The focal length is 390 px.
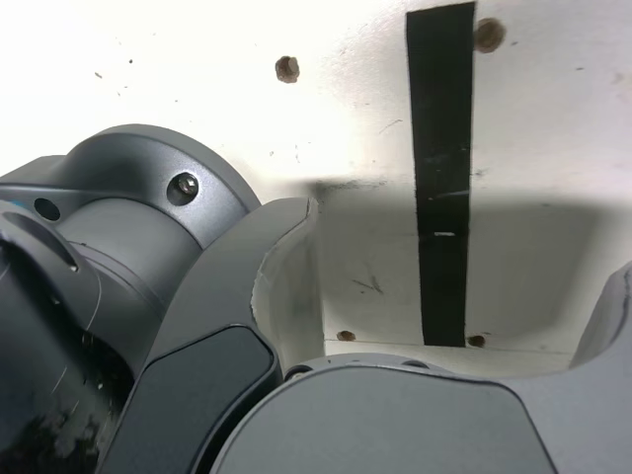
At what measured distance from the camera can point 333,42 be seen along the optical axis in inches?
4.93

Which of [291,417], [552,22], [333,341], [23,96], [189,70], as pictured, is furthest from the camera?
[333,341]

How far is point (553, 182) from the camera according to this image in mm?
135

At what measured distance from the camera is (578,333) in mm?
171

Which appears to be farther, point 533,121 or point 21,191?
point 21,191

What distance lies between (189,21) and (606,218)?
16.4 cm

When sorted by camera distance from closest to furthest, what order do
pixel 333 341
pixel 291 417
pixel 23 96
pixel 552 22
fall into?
pixel 291 417, pixel 552 22, pixel 23 96, pixel 333 341

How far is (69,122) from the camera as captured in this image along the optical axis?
16.6 centimetres

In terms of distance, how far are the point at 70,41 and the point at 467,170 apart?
0.512 ft

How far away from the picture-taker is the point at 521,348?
0.601ft

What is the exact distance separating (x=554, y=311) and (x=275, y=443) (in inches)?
6.28

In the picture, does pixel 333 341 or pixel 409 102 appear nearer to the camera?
pixel 409 102

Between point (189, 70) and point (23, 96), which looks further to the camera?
point (23, 96)

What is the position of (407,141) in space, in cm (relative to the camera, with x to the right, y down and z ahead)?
(3.4, -3.4, 13.8)

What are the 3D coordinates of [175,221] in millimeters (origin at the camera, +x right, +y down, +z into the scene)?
(-55, -6, 155)

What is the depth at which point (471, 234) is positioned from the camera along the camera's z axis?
0.507ft

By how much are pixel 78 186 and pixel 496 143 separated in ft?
0.523

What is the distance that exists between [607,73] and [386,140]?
0.068 metres

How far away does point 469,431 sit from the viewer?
5.0 cm

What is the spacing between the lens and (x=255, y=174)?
0.160 meters

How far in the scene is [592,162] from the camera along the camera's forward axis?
5.05 inches

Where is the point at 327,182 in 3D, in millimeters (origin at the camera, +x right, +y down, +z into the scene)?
(6, -22, 155)

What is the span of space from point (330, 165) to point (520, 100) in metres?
0.068
